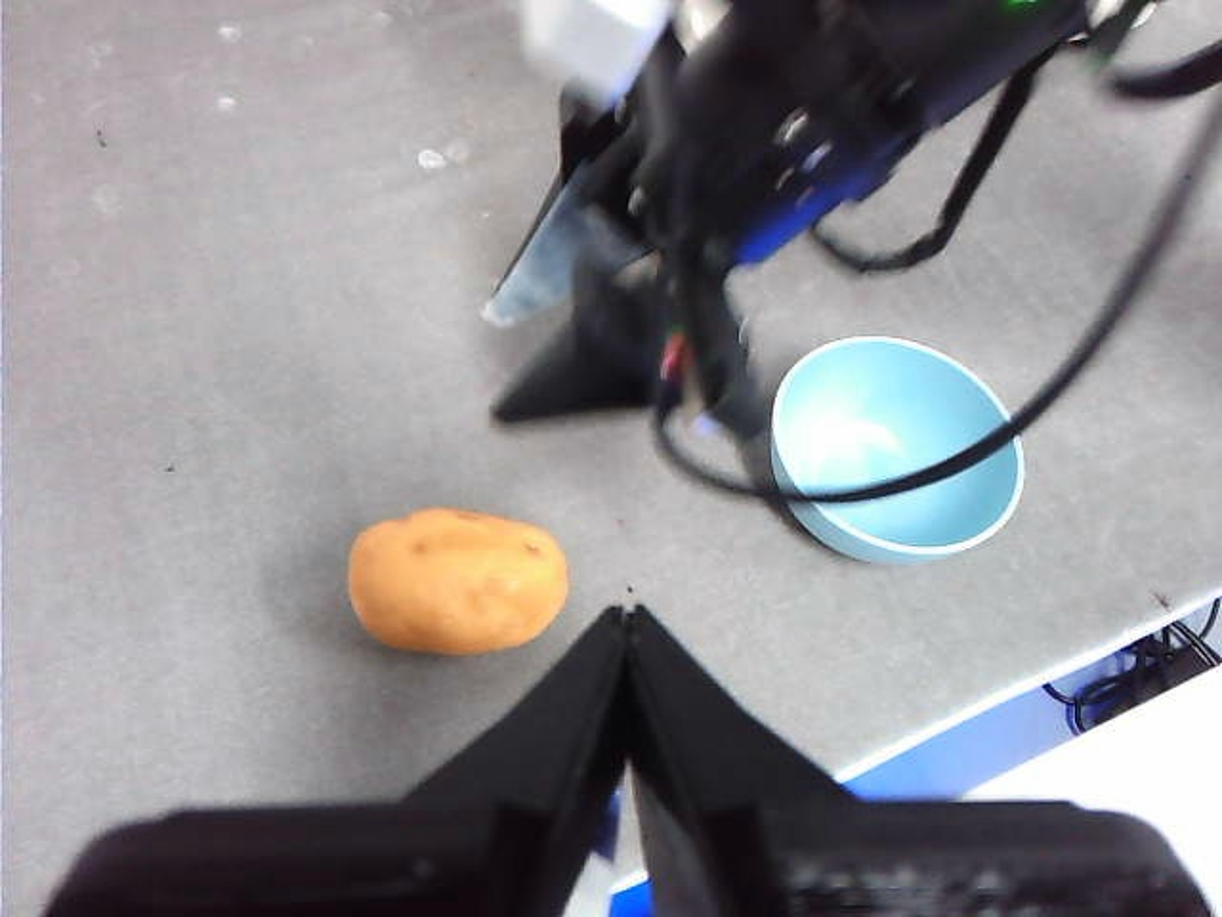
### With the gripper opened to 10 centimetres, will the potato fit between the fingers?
yes

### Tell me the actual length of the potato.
9.1 centimetres

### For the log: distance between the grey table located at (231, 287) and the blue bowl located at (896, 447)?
37.2 centimetres

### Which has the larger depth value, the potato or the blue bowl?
the blue bowl

